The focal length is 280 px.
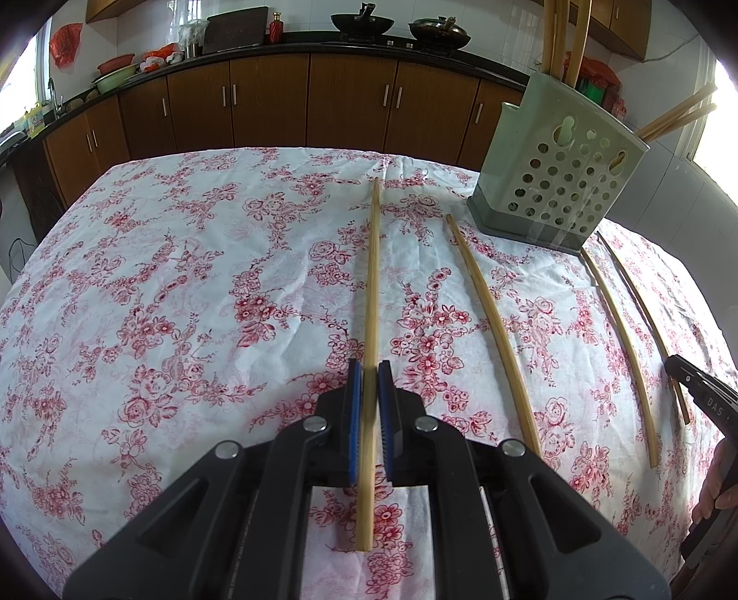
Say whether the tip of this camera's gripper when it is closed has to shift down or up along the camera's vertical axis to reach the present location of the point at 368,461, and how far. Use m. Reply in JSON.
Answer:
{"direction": "down", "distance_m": 0.032}

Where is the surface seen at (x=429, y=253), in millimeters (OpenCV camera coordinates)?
(43, -34, 193)

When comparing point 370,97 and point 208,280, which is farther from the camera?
point 370,97

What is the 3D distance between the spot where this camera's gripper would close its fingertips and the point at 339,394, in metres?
0.039

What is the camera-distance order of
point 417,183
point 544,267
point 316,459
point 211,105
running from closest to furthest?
point 316,459 < point 544,267 < point 417,183 < point 211,105

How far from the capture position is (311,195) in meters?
0.224

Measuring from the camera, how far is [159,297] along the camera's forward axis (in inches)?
5.55

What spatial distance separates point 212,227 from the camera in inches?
7.27

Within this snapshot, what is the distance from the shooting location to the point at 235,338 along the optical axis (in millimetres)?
133

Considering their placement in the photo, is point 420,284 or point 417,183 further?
point 417,183

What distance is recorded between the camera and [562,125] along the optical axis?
0.440 ft

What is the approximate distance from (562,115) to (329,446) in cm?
22.8

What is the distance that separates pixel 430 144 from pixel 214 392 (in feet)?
4.618

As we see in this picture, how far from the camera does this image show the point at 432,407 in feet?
0.408

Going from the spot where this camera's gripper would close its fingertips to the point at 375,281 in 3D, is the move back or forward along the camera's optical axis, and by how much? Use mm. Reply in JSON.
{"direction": "forward", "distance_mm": 37}

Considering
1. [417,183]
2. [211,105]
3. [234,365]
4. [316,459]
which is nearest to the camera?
[316,459]

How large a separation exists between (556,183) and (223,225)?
26.1 centimetres

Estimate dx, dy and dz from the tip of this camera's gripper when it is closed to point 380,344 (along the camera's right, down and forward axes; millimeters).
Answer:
(7, -13, 13)

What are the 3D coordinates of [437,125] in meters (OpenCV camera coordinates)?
(0.328, -0.829, 1.124)

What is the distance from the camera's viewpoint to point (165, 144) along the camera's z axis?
3.585 ft

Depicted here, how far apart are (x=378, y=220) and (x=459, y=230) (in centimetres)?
6.4

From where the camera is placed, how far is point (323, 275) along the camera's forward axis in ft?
0.550

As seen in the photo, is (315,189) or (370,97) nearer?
(315,189)

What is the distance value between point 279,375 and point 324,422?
0.059m

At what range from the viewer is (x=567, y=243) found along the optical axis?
0.226 metres

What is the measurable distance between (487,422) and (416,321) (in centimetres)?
6.7

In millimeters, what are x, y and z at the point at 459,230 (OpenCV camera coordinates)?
(75, -58, 217)
